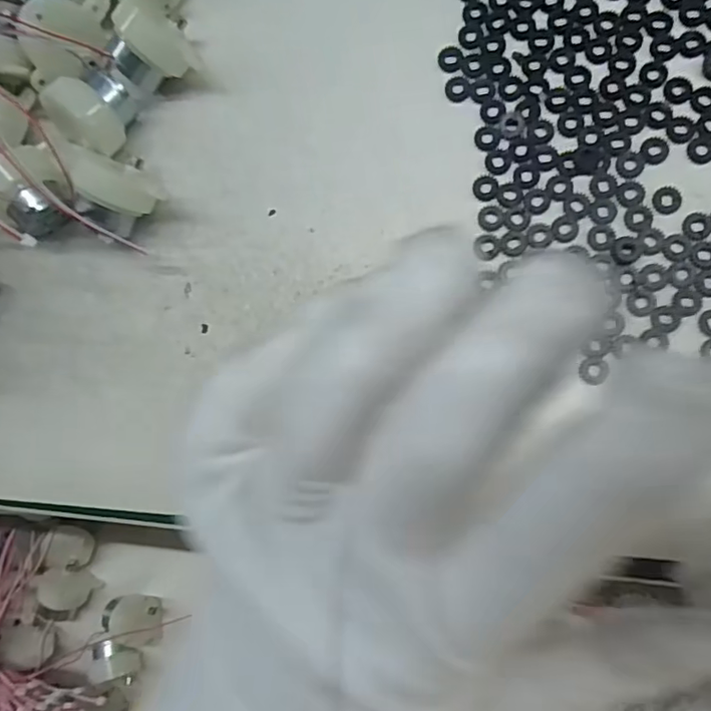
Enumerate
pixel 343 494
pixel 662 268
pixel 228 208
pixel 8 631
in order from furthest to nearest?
pixel 8 631, pixel 228 208, pixel 662 268, pixel 343 494

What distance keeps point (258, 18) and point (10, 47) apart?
105 mm

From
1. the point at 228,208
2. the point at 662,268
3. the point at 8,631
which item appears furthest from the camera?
the point at 8,631

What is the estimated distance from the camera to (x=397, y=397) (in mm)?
106

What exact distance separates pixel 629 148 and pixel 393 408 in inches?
6.98

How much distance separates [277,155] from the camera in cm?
25.2

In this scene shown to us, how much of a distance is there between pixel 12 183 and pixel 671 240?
0.868 ft

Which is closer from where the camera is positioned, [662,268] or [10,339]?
[662,268]

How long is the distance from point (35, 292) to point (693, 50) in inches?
11.62

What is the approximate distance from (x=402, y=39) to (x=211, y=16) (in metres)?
0.09

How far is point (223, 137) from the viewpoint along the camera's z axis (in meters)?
0.26

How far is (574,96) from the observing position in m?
0.23

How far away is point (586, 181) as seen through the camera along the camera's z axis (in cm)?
22.3

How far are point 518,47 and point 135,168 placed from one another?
16.8cm

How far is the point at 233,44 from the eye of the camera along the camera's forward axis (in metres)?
0.26

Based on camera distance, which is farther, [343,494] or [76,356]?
[76,356]

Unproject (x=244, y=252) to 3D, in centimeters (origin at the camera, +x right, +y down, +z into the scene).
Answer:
(-4.7, -4.4, 25.1)

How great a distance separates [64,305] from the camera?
0.866 feet

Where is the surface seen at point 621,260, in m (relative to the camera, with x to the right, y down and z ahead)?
(0.102, -0.036, 0.214)

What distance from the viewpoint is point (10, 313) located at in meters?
0.27

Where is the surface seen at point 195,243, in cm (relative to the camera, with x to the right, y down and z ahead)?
(-6.9, -4.8, 25.5)

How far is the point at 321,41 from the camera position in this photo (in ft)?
0.84

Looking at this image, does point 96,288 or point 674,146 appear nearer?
point 674,146
